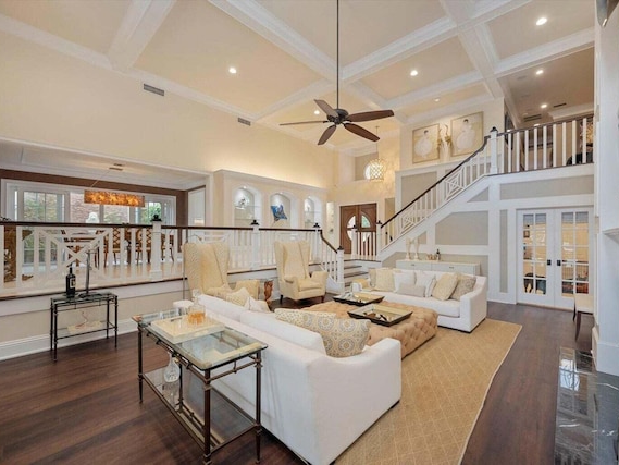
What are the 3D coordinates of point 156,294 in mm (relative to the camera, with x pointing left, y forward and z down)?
(2276, 4408, 923)

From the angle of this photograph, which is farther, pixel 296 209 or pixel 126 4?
pixel 296 209

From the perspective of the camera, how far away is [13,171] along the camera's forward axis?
21.3 feet

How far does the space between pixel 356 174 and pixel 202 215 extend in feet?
19.1

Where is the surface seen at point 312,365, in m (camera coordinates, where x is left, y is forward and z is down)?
(-0.02, 1.66, 0.76)

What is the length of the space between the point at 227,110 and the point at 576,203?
7.70m

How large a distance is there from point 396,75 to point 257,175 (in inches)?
164

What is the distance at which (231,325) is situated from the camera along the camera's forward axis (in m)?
2.31

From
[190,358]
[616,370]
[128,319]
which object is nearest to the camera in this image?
[190,358]

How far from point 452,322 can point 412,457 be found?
2.71m

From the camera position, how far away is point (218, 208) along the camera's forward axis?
7.36 m

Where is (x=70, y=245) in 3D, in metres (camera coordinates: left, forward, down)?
(3.13, 3.92, 0.17)

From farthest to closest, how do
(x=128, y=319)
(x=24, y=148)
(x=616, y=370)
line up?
(x=24, y=148)
(x=128, y=319)
(x=616, y=370)

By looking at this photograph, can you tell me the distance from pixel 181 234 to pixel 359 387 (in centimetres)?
430

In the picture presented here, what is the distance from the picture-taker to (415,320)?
3513 mm

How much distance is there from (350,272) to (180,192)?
574 cm

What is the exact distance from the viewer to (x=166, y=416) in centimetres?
229

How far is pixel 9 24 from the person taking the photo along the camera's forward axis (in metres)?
4.62

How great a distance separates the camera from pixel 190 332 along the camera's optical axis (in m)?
2.12

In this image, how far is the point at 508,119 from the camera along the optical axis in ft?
24.8

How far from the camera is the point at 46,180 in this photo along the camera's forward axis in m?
6.82

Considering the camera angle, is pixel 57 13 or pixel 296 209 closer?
pixel 57 13

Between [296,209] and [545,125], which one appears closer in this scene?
[545,125]
